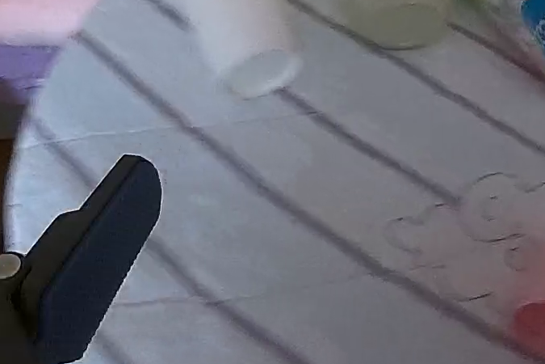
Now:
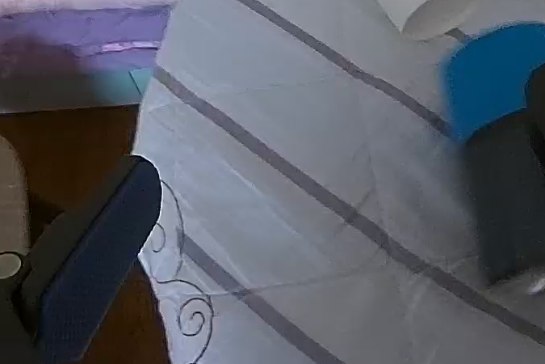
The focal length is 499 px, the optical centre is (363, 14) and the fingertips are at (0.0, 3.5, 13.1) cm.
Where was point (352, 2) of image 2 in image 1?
[193, 59]
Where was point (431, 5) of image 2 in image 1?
[245, 68]
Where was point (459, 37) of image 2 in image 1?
[284, 96]
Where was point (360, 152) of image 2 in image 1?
[176, 197]
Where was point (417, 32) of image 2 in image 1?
[241, 91]
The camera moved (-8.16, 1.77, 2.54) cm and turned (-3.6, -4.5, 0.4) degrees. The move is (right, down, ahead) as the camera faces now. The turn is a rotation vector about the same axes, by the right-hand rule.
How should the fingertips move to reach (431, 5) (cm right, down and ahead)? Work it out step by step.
In image 1: (245, 68)
Lens distortion: small
With the camera's turn undone = (245, 68) rotated by (3.6, 4.5, -0.4) degrees = (286, 37)
Shift in x = 286 - 431 = -145 px
Pixels from centre = 286 - 363 = -77 px
Depth = (focal length * move right - pixels from centre * move ahead) / shift = (499 * (-8.16) - (-77) * 2.54) / (-145) = (-4071.84 - (-195.58)) / (-145) = -3876.26 / (-145) = 26.7 cm
Right of the camera = (x - centre x) * depth / focal length = (431 - 363) * 26.7 / 499 = 3.6 cm
Down from the camera = (y - centre y) * depth / focal length = (5 - 14) * 26.7 / 499 = -0.5 cm
From the fingertips = (right, down, depth) - fingertips = (3.6, -0.5, 26.7) - (0.0, 3.5, 13.1) = (3.6, -4.0, 13.6) cm
Is that point where the fingertips would close? no
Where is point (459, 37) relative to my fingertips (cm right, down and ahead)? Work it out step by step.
In image 1: (284, 96)
Lens distortion: small
With the camera's turn undone = (284, 96) rotated by (3.6, 4.5, -0.4) degrees = (325, 64)
Shift in x = 325 - 459 = -134 px
Pixels from centre = 325 - 363 = -38 px
Depth = (focal length * move right - pixels from centre * move ahead) / shift = (499 * (-8.16) - (-38) * 2.54) / (-134) = (-4071.84 - (-96.52)) / (-134) = -3975.32 / (-134) = 29.7 cm
Right of the camera = (x - centre x) * depth / focal length = (459 - 363) * 29.7 / 499 = 5.7 cm
Down from the camera = (y - centre y) * depth / focal length = (37 - 14) * 29.7 / 499 = 1.4 cm
From the fingertips = (right, down, depth) - fingertips = (5.7, 1.4, 29.7) - (0.0, 3.5, 13.1) = (5.7, -2.1, 16.6) cm
Is that point where the fingertips would close? no
